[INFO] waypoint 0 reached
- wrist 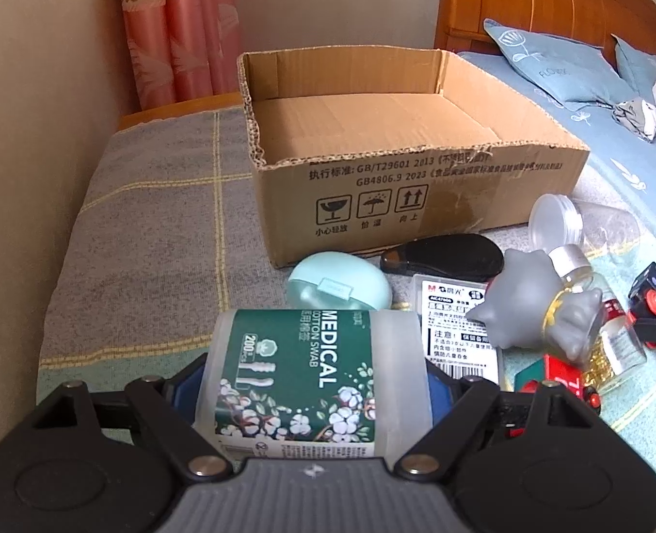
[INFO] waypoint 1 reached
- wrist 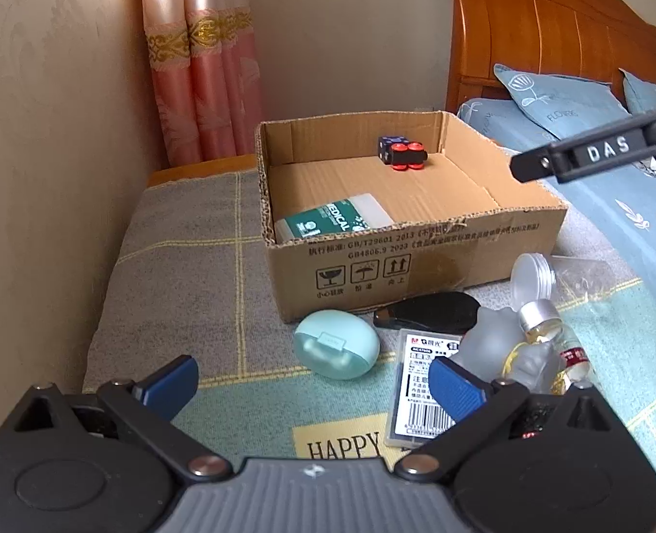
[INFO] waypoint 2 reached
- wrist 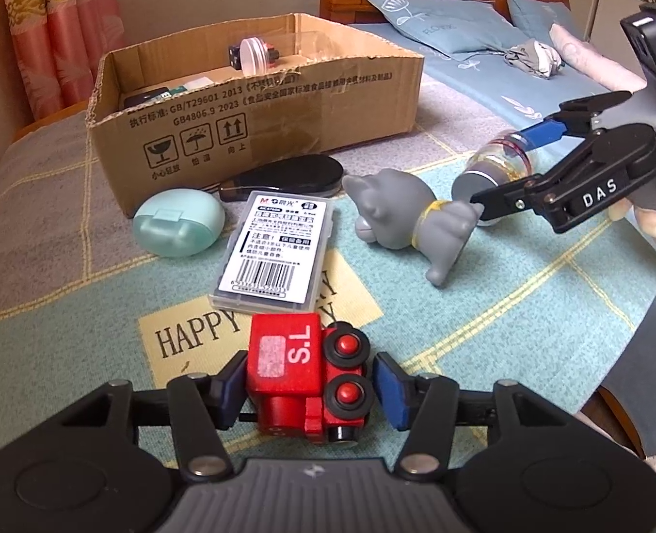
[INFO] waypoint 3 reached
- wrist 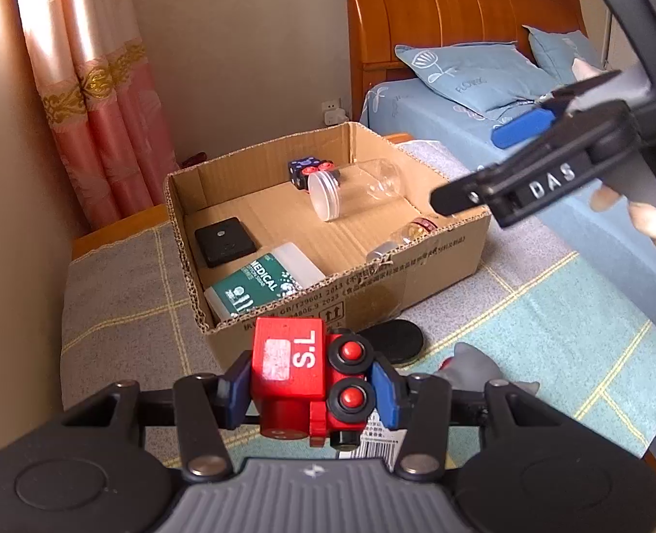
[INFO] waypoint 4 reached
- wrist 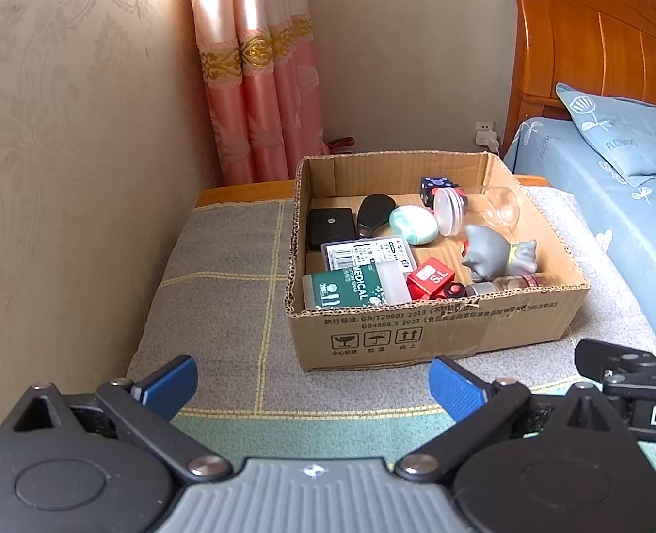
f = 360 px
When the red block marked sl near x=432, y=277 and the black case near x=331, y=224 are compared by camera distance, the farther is the black case.
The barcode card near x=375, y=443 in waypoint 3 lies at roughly 22.3 cm from the camera.
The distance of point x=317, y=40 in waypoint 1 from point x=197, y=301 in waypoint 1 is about 113.0 cm.
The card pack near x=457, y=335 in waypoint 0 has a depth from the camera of 19.0 cm.
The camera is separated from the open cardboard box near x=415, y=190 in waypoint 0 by 20.5 cm.
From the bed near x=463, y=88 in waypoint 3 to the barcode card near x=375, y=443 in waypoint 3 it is 110.7 cm.
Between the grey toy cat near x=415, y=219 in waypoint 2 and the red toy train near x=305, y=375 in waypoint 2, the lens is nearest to the red toy train.
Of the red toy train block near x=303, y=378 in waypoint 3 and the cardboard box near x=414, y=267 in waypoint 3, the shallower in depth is the red toy train block.
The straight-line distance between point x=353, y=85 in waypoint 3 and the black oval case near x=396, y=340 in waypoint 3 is 120.8 cm.
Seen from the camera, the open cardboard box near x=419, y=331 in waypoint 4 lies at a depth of 26.4 cm.
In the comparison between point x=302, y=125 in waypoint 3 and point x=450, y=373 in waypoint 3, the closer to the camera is point x=450, y=373 in waypoint 3.
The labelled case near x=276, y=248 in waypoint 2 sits 19.8 cm from the camera.
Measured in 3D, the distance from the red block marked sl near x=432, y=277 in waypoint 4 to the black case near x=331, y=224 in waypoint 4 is 13.9 cm.
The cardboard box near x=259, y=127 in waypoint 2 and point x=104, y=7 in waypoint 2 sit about 82.0 cm from each other.
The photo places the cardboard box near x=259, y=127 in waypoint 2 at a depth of 22.9 cm.
